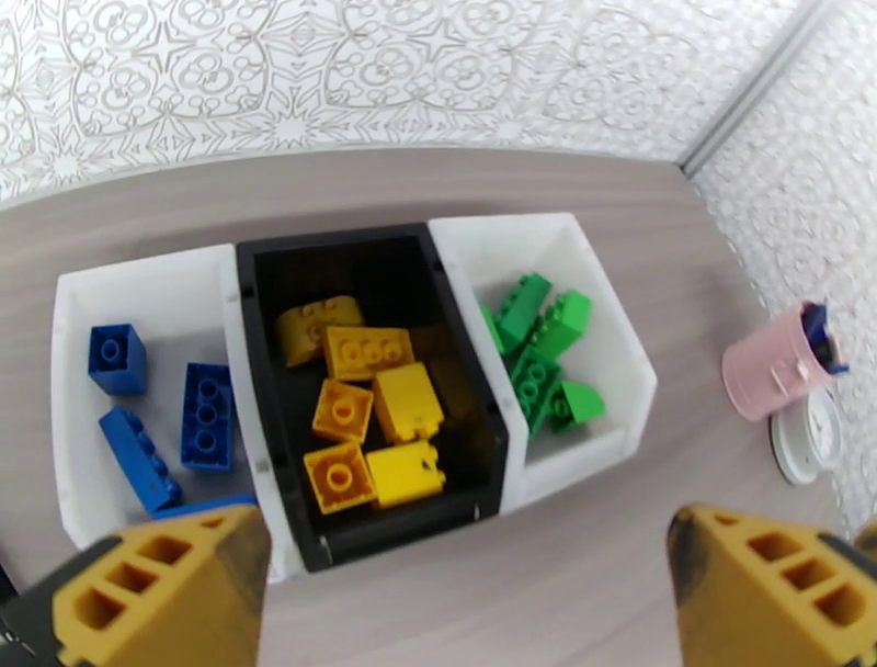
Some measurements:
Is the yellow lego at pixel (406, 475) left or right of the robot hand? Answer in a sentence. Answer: In this image, the yellow lego at pixel (406, 475) sits on the gripper's left.
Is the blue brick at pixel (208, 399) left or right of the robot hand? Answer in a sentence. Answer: In this image, the blue brick at pixel (208, 399) sits on the gripper's left.
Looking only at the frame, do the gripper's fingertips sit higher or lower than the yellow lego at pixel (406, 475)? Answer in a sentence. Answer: The gripper's fingertips are lower in the frame.
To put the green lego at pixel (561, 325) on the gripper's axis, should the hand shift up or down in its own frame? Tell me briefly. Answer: You'd move down.
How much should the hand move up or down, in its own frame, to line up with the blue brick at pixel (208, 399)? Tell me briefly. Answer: You'd move 0.068 m down.
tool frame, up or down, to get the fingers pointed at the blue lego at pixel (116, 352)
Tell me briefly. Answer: The gripper should go down.
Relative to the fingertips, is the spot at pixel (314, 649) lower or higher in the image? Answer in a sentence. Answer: In the image, the spot at pixel (314, 649) appears lower than the fingertips.
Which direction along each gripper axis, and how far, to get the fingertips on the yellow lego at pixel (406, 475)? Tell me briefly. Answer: You'd move 0.032 m left, 0.109 m down and 0.123 m forward.
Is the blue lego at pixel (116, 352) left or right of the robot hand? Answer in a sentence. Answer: In this image, the blue lego at pixel (116, 352) sits on the gripper's left.
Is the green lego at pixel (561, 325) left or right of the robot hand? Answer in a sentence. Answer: In this image, the green lego at pixel (561, 325) sits on the gripper's right.
